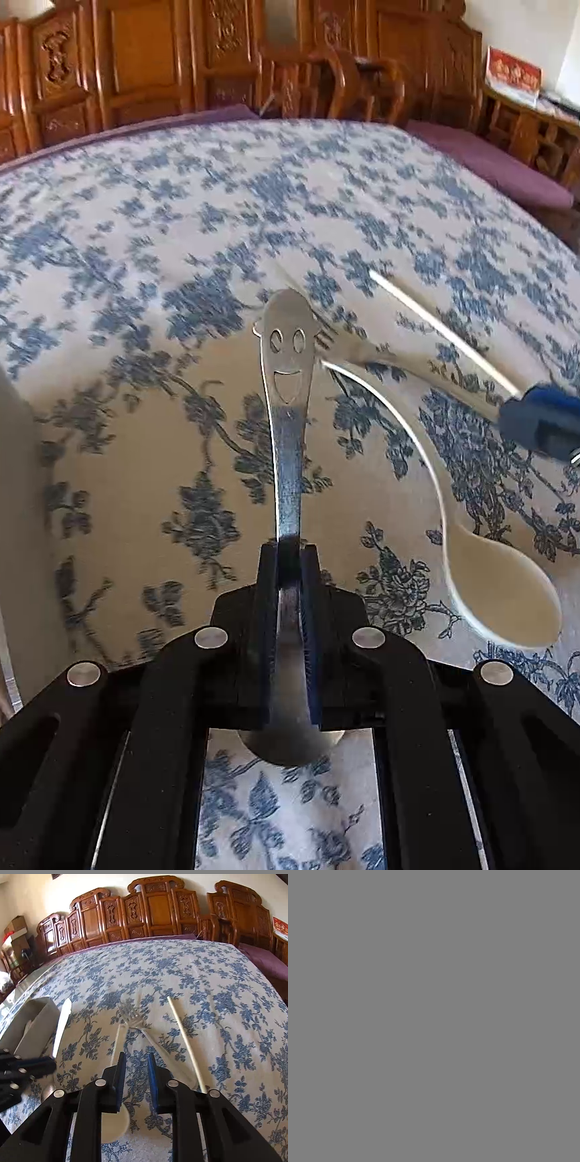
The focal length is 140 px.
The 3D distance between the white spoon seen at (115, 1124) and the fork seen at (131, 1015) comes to 17.2 centimetres.
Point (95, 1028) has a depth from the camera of 22.8 centimetres.
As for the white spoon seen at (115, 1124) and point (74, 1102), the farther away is the white spoon seen at (115, 1124).
